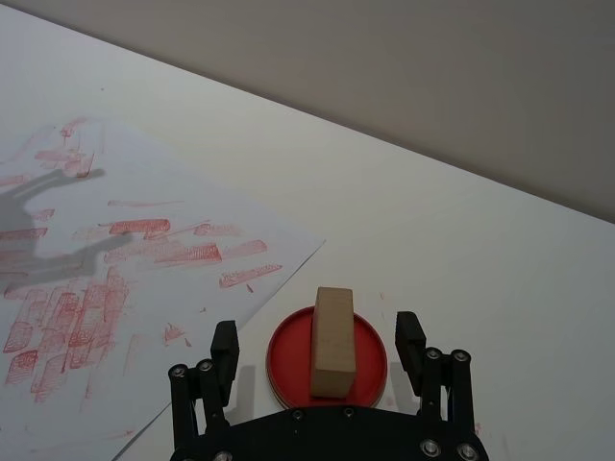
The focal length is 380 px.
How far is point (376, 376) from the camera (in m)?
0.200
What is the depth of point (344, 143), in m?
0.365
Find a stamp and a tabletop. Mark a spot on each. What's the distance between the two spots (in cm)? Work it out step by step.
Stamp: at (332, 338), depth ~ 18.1 cm
Tabletop: at (500, 250), depth ~ 28.2 cm
Gap across the image ~ 13.8 cm
Depth gap = 28.2 - 18.1 = 10.1 cm
Distance = sqrt(gap across the image**2 + depth gap**2) = sqrt(13.8**2 + 10.1**2) = 17.1 cm
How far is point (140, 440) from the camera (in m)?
0.177
